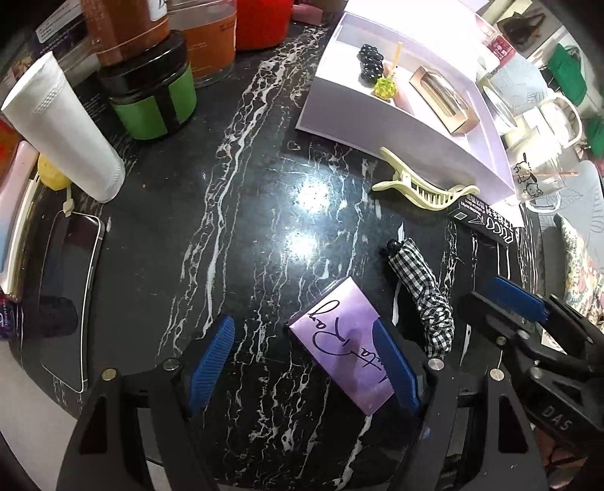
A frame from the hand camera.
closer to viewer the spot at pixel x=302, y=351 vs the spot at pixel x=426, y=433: The spot at pixel x=426, y=433
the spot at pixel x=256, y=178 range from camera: 16.1 centimetres
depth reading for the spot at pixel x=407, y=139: 15.3 centimetres
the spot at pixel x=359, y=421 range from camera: 13.9 centimetres
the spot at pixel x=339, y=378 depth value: 12.8 centimetres
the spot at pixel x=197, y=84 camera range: 16.3 centimetres
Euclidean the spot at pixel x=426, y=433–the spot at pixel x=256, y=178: 17.1 centimetres
